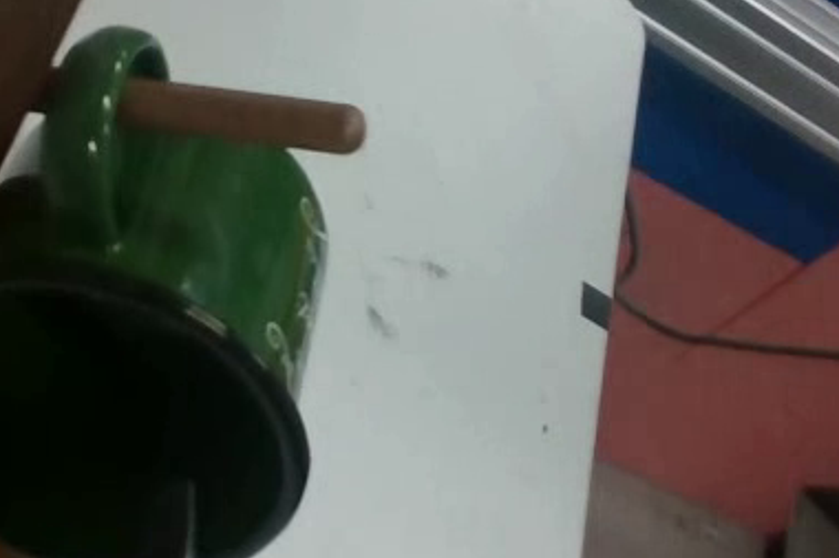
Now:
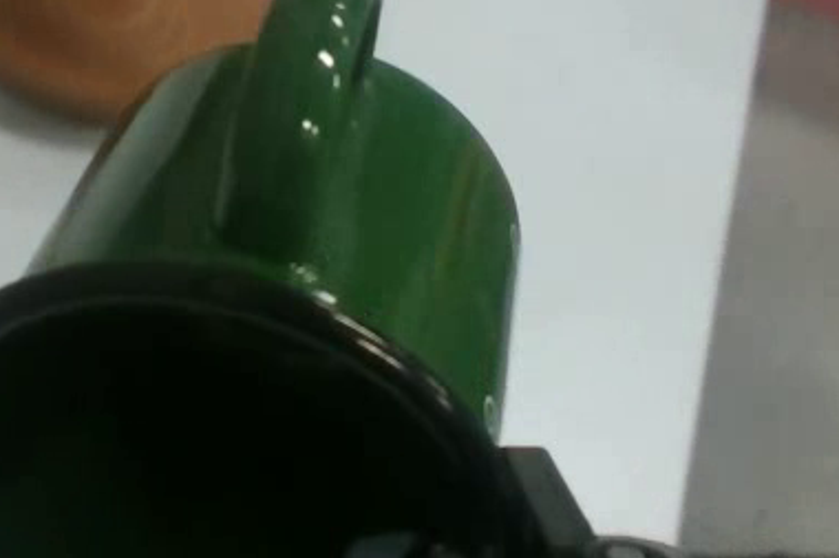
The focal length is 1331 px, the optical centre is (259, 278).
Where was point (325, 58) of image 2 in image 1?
moved
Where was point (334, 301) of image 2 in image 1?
moved
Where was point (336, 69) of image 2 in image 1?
moved
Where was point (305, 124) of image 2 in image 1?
moved
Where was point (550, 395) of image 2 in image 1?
out of view
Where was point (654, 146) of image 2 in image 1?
out of view
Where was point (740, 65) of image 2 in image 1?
out of view
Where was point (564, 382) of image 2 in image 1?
out of view
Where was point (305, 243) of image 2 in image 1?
moved
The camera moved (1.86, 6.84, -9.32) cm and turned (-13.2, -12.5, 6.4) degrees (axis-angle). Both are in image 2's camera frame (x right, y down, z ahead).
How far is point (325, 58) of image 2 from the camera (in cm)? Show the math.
Same point in image 1: it moved, so can't triangulate
Depth by eye ≈ 15.2 cm
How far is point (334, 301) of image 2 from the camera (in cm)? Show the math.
Same point in image 1: it moved, so can't triangulate
Depth by eye ≈ 14.8 cm
